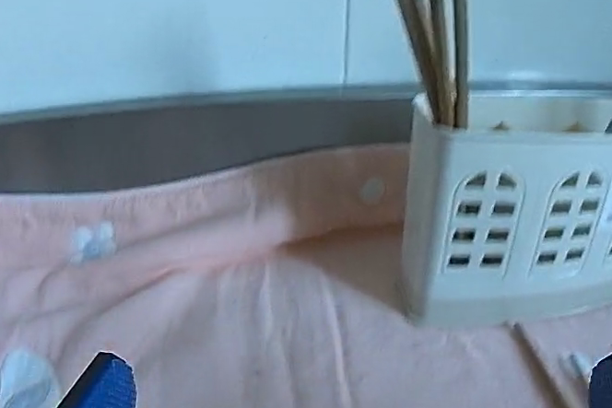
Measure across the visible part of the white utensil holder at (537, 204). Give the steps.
Physical size ≈ 15.6 cm
Edges: (537, 318), (540, 94)
Size in pixels = √((540 - 537)² + (318 - 94)²) = 224 px
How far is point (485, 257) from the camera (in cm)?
35.5
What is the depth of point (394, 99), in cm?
44.6
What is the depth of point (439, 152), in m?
0.32
